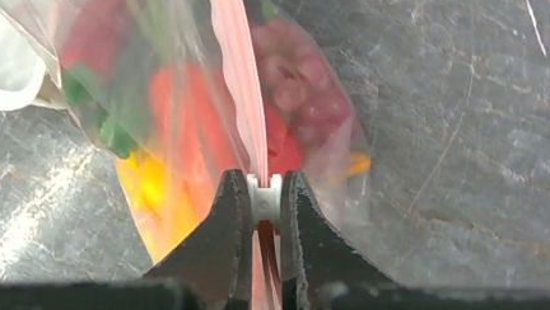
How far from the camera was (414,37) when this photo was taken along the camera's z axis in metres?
0.40

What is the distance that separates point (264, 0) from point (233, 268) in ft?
1.09

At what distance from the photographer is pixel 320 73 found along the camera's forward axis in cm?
37.2

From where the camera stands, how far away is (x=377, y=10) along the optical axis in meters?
0.40

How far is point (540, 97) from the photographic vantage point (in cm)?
40.0

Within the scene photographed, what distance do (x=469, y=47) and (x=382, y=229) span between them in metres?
0.15

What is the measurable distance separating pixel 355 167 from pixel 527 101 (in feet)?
0.45

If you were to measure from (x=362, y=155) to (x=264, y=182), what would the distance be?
0.860 ft

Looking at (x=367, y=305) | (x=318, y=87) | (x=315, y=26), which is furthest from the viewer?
(x=315, y=26)

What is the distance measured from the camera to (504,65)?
40.0 centimetres

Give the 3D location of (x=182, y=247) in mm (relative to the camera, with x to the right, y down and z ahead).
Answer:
(-15, 15, 93)

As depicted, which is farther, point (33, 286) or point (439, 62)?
point (439, 62)

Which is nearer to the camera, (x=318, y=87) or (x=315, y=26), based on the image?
(x=318, y=87)

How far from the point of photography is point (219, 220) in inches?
4.16

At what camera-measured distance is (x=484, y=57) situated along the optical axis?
400mm

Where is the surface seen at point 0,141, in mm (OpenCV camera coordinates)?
(-189, -10, 379)

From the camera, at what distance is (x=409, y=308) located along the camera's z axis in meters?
0.03

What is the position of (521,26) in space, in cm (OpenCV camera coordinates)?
(18.4, -9.7, 40.4)

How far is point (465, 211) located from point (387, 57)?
122 mm

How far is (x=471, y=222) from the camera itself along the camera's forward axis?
38.9cm

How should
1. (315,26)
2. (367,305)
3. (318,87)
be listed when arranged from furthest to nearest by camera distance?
(315,26) > (318,87) > (367,305)

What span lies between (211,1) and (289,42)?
0.23 m
